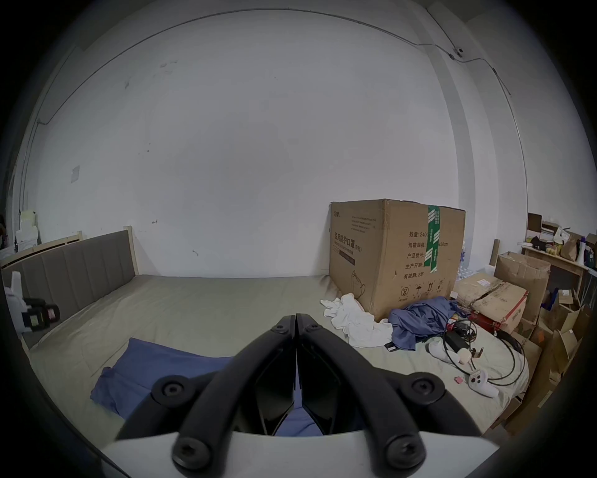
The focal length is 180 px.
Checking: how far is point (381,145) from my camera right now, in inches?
43.2 in
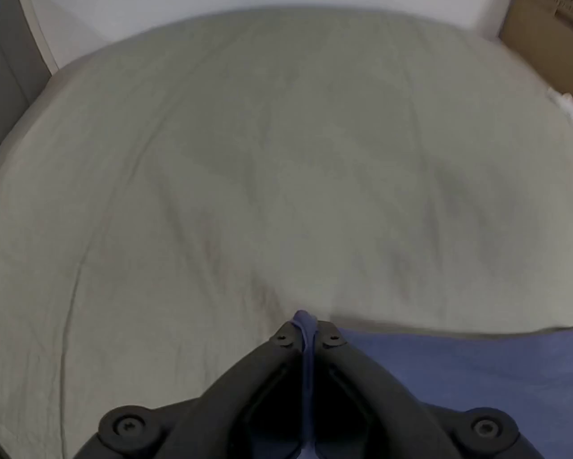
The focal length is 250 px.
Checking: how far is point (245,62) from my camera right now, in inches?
11.7 in
